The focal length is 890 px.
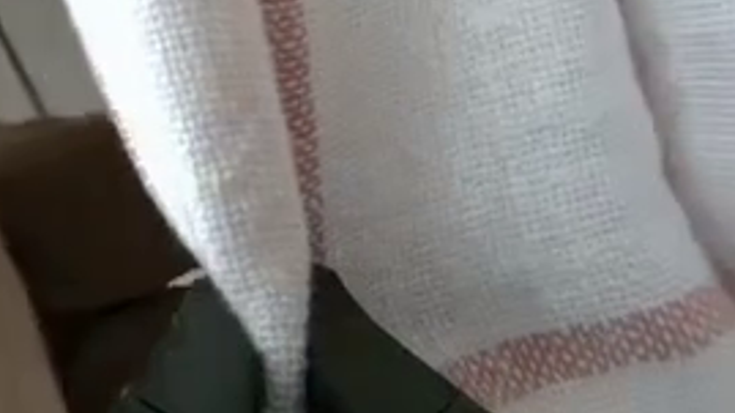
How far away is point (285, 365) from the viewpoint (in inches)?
3.36

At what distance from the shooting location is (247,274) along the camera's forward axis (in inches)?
3.64

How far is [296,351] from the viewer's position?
0.086 meters

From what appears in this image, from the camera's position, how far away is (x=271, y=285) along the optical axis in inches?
3.66

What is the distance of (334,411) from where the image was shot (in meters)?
0.074

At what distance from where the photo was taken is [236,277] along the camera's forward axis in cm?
9.3
